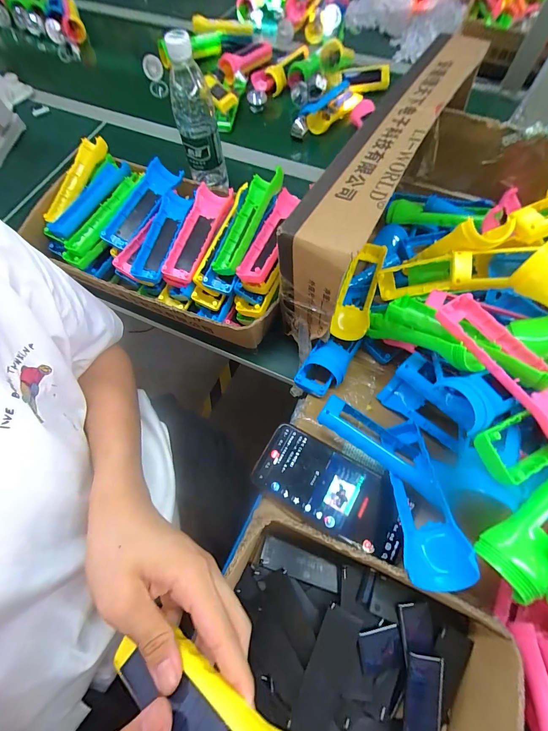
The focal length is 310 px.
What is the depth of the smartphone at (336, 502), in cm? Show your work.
Edges: (256, 462), (402, 538)
Actual size across the line of sight ~ 17.5 cm
Size in the image = sqrt((402 - 256)**2 + (538 - 462)**2) = 165 px
Depth = focal length * actual size / size in the image = 310 * 17.5 / 165 = 32.9 cm
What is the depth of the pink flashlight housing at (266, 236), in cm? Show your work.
Edges: (296, 196), (245, 285)
Actual size across the line of sight ~ 13.4 cm
Size in the image = sqrt((296 - 245)**2 + (285 - 196)**2) = 103 px
Depth = focal length * actual size / size in the image = 310 * 13.4 / 103 = 40.3 cm
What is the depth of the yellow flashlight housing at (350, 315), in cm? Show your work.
Edges: (370, 243), (345, 341)
Actual size across the line of sight ~ 13.1 cm
Size in the image = sqrt((370 - 345)**2 + (341 - 243)**2) = 101 px
Depth = focal length * actual size / size in the image = 310 * 13.1 / 101 = 40.2 cm
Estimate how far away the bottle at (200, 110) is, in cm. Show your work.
Edges: (175, 29), (210, 188)
Actual size across the line of sight ~ 26.0 cm
Size in the image = sqrt((210 - 175)**2 + (188 - 29)**2) = 163 px
Depth = focal length * actual size / size in the image = 310 * 26.0 / 163 = 49.4 cm
